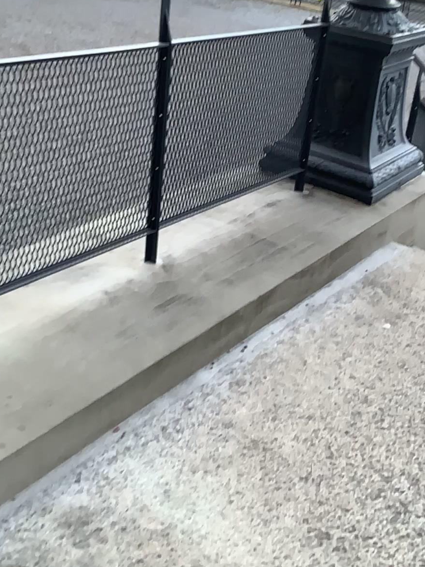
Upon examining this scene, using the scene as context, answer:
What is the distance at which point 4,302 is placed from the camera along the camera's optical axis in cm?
244

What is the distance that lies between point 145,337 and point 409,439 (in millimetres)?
851

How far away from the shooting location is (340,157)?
11.7 feet

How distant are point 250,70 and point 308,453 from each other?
1.53 m

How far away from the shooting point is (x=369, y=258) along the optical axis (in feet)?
11.2

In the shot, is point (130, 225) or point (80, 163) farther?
point (130, 225)

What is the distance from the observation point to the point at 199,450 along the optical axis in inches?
85.8

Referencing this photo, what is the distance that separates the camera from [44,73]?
2.14 meters

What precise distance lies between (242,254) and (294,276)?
0.70 feet

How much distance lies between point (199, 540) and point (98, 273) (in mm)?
1102

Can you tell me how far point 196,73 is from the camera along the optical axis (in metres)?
2.69

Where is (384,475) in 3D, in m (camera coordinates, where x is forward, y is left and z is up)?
(2.16, -0.48, -0.53)

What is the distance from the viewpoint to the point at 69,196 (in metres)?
2.39

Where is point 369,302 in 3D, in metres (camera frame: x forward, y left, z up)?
(3.07, -0.63, -0.07)

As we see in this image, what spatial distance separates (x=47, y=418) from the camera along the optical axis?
80.4 inches

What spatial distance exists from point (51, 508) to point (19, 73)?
1131 millimetres

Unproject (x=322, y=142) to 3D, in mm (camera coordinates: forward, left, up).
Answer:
(3580, -523, 667)

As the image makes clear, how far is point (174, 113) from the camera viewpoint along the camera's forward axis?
8.77 feet

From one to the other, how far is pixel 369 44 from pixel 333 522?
230cm
